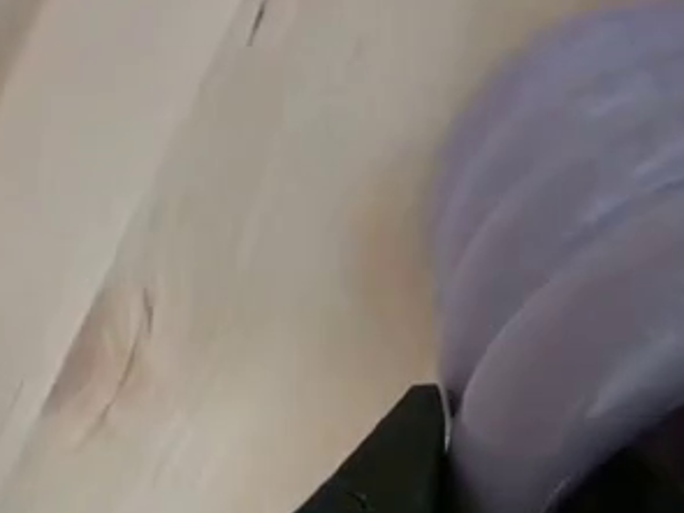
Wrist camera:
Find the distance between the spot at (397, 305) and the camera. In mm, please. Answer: 185 mm.
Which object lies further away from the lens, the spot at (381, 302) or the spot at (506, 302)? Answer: The spot at (381, 302).
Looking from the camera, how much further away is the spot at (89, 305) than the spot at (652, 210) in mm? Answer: 112 mm.
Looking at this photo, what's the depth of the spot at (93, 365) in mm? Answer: 190 mm.
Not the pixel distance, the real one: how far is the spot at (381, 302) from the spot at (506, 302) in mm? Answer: 94 mm.
